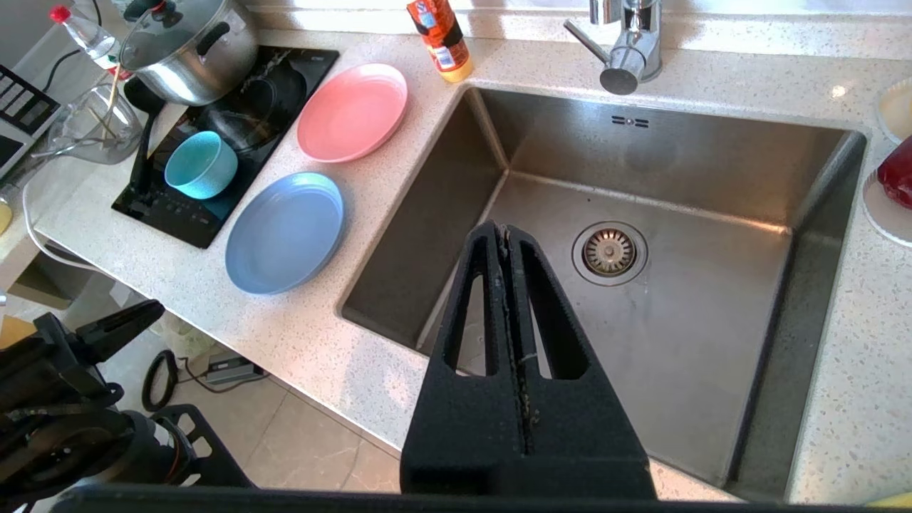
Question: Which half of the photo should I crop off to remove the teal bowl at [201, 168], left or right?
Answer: left

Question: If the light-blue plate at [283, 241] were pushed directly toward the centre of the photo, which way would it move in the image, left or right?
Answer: right

